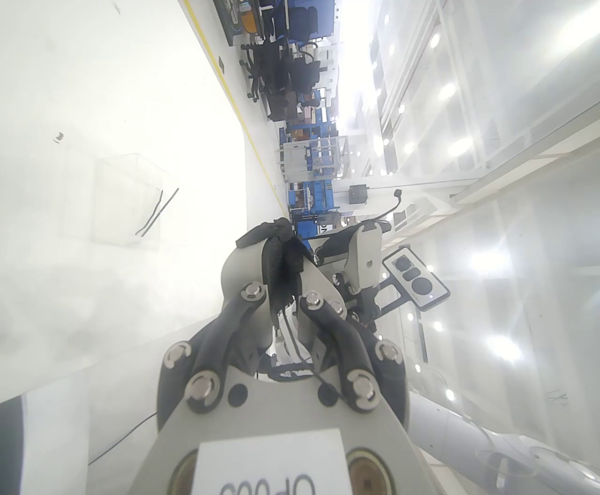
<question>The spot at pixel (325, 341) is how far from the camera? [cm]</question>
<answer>8.3 centimeters or so.</answer>
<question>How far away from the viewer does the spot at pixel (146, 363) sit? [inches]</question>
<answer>Roughly 41.3 inches from the viewpoint.</answer>
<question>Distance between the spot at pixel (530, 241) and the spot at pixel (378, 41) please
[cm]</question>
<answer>Close to 540.0 centimeters.</answer>
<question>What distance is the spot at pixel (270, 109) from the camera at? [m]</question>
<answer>It's about 3.931 meters away.</answer>
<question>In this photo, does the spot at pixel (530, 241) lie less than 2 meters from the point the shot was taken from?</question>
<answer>No.</answer>
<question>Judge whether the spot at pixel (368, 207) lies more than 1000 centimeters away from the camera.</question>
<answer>No.</answer>
